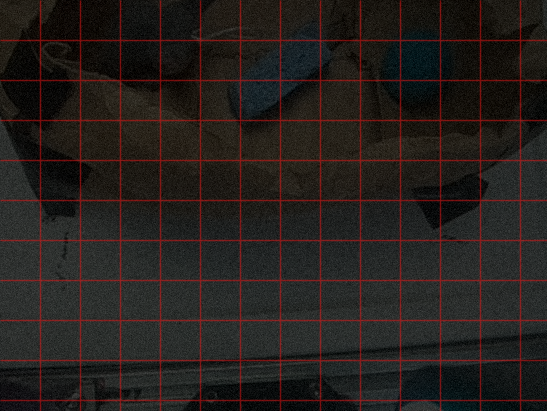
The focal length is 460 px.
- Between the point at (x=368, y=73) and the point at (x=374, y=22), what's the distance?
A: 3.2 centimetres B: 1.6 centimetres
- A
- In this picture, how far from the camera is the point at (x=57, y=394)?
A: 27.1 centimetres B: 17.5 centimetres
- A
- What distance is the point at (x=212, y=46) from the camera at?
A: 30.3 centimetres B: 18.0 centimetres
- A
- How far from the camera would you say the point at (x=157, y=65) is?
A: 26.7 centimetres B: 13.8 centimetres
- A
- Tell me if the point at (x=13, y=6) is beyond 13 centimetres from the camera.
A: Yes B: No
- A
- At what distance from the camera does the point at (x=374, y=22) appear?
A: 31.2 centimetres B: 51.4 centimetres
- A
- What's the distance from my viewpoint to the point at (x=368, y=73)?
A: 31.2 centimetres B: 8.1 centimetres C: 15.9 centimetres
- A
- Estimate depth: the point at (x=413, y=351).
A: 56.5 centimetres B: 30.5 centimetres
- B
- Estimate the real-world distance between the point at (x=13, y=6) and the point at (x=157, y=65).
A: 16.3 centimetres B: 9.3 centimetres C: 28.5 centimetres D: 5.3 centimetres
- B
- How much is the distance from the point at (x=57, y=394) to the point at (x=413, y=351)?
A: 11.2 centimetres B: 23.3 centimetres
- B
